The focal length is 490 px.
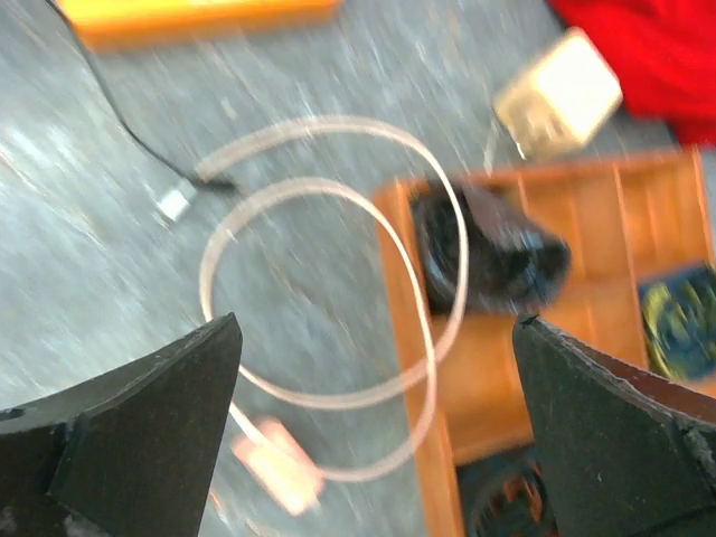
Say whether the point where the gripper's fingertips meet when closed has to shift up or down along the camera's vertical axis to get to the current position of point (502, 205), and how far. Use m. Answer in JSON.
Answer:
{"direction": "up", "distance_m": 0.057}

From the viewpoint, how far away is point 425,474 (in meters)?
0.321

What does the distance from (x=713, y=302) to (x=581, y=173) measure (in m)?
0.141

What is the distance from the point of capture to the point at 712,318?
34.3 centimetres

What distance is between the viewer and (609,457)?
0.282 feet

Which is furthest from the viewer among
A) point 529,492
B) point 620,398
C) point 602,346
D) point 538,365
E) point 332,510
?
point 602,346

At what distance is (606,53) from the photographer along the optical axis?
1.177 feet

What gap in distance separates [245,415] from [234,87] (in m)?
0.204

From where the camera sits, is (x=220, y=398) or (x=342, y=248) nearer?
(x=220, y=398)

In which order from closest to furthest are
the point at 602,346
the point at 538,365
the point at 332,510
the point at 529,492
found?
1. the point at 538,365
2. the point at 529,492
3. the point at 332,510
4. the point at 602,346

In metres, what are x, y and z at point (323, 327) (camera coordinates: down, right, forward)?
(0.038, -0.022, 0.319)

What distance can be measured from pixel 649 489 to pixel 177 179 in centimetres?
28.4

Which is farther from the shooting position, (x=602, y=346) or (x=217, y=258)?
(x=602, y=346)

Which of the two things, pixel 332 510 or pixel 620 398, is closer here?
pixel 620 398

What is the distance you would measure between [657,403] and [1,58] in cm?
33.9

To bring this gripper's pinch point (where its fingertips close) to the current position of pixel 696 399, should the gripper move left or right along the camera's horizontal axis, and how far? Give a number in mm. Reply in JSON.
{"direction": "right", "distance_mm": 52}

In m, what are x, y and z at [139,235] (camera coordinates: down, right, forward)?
(-0.019, -0.127, 0.288)

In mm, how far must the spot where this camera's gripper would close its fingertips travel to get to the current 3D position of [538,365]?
49

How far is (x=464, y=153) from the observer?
355 mm

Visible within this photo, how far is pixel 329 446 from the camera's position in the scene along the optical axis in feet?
1.040

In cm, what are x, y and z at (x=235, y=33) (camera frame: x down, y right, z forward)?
(-14.8, -7.7, 30.8)

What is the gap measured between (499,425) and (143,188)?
0.890 feet

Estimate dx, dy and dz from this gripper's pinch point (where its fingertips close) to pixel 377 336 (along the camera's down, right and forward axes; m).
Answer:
(0.029, 0.008, 0.180)

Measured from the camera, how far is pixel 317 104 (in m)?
0.323

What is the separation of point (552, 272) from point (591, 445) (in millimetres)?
209

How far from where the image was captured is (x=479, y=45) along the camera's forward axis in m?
0.362

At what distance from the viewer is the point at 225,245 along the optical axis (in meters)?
0.302
